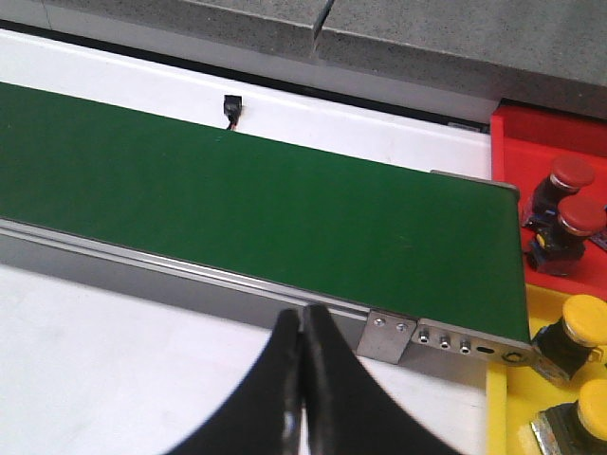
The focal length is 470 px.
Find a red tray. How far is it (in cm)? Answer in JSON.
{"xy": [527, 136], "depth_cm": 55.0}
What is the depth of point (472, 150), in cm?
54.3
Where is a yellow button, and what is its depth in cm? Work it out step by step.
Position in the image: (584, 312)
Endpoints: (585, 295), (585, 343)
Size in pixels = 343 - 295 = 48 px
True size ≈ 3.5 cm
Depth = focal length · true size / size in pixels = 470 · 3.5 / 48 = 34.3 cm
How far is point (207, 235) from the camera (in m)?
0.35
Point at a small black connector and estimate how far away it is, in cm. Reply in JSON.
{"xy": [232, 101], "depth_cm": 55.2}
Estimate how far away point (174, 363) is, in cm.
36.1
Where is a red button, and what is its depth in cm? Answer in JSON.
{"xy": [580, 212], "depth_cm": 38.2}
